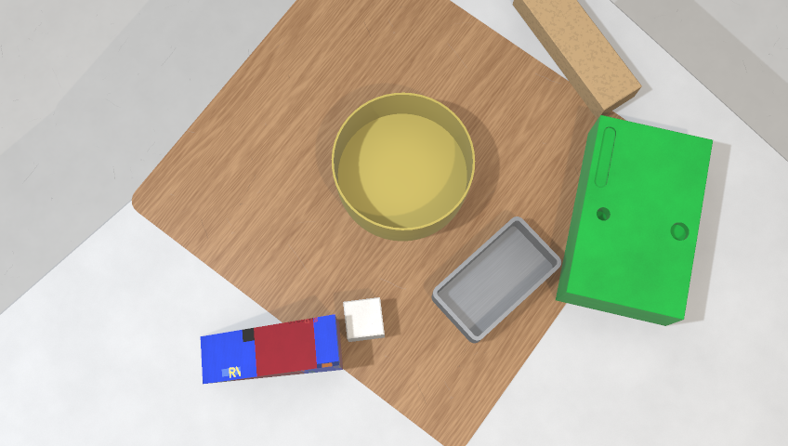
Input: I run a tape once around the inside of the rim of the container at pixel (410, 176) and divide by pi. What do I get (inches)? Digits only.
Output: 4.7
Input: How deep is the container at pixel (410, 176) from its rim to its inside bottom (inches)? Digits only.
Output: 1.8
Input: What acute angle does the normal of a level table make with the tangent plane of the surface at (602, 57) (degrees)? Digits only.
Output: 90
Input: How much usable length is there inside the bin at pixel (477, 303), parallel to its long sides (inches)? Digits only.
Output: 3.8
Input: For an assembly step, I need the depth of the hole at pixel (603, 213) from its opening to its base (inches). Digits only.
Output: 0.6
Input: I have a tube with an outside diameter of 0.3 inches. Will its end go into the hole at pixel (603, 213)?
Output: Yes.
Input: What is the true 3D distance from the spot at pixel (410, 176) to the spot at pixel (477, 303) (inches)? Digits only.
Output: 5.1
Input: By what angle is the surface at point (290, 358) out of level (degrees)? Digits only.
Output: 26
